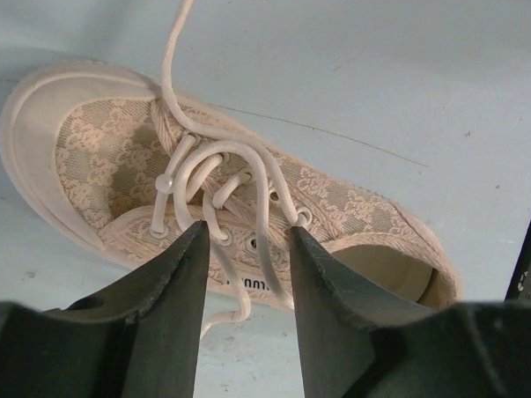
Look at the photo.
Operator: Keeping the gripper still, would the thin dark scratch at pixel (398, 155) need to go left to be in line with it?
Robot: yes
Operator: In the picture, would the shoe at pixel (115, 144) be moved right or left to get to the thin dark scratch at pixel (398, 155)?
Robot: right
